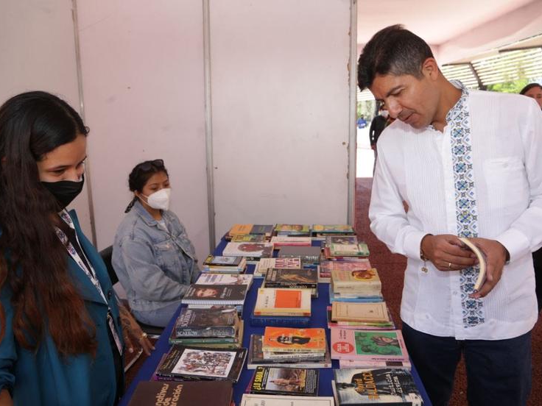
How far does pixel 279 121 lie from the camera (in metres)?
3.28

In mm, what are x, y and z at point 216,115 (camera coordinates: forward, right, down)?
(3305, -427, -688)

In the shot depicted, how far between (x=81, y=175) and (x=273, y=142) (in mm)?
2256

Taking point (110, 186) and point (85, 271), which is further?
point (110, 186)

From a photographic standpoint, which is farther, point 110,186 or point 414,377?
point 110,186

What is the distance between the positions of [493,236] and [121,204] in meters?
2.91

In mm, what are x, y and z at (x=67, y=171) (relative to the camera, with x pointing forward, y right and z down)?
(1068, -519, -80)

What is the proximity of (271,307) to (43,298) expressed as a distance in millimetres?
811

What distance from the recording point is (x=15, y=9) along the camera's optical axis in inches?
113

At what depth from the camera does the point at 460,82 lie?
1387mm

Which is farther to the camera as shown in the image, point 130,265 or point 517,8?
point 517,8

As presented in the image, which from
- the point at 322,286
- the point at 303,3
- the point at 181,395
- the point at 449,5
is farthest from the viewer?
the point at 449,5

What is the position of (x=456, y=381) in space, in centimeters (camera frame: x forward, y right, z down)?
(246, 109, 105)

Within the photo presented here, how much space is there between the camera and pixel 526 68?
26.0 feet

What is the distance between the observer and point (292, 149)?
330 cm

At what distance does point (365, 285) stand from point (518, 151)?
0.74m

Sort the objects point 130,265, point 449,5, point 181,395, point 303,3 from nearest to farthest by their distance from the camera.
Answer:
1. point 181,395
2. point 130,265
3. point 303,3
4. point 449,5

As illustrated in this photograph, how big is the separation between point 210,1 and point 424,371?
9.40 feet

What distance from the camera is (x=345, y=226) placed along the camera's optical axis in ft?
9.36

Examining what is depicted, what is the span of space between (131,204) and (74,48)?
1.64 metres

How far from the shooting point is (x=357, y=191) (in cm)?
795

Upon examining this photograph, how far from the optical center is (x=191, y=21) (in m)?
3.18

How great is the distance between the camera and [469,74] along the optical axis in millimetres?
10445
